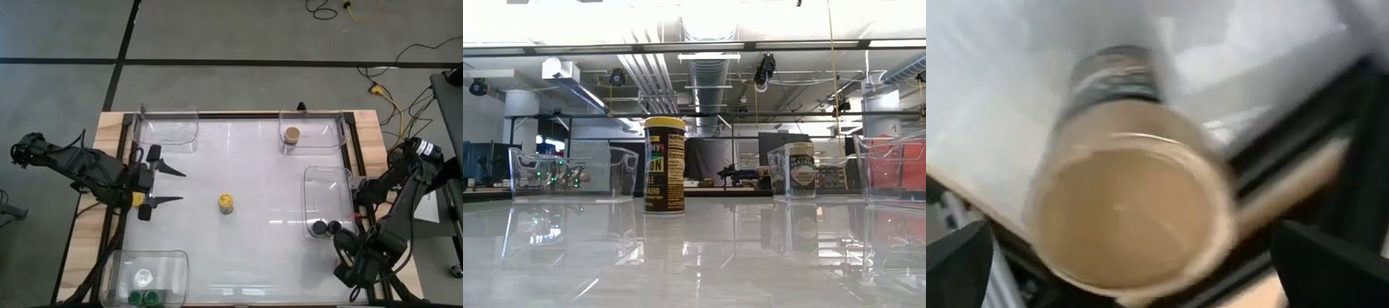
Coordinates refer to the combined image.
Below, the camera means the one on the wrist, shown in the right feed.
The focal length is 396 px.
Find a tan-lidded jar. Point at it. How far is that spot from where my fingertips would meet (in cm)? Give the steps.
Where the fingertips would meet: pixel (1141, 242), depth ~ 10.9 cm
Tan-lidded jar: pixel (1130, 205), depth ~ 11.9 cm
Ahead = object depth - fingertip depth = 11.9 - 10.9 = 1.0 cm
Right of the fingertips ~ -0.2 cm
Down from the fingertips ~ -0.9 cm
Straight-line distance = sqrt(ahead**2 + right**2 + down**2) = sqrt(1.0**2 + (-0.2)**2 + (-0.9)**2) = 1.4 cm
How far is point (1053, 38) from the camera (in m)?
0.199
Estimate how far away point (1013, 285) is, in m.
0.240
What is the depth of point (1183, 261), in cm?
12.3
